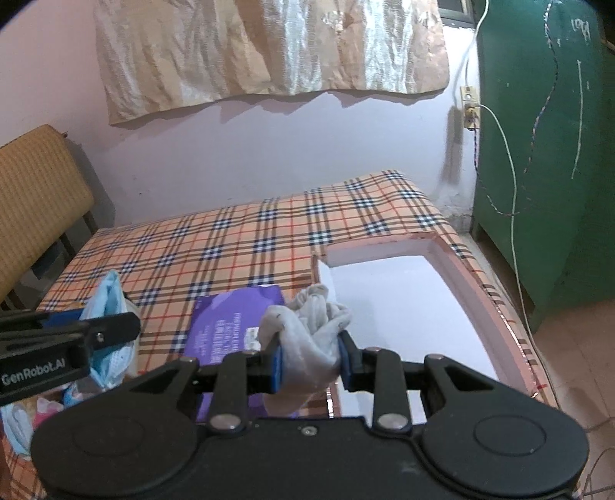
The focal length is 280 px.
**Question:** Find the real distance, not the image one, between the open pink box at (461, 269) and the masks at (109, 304). Measure in cm. Roughly is fine.
**Answer:** Roughly 38 cm

**Question:** Find the real distance, not the image one, between the crumpled white cloth at (307, 327) and pixel (457, 489). Measure in cm. Roughly is fine.
**Answer:** Roughly 10 cm

**Question:** Find the real distance, not the image one, between pixel (342, 83) and the purple packet at (230, 327). Measure in cm. Roughly is fine.
**Answer:** Roughly 92 cm

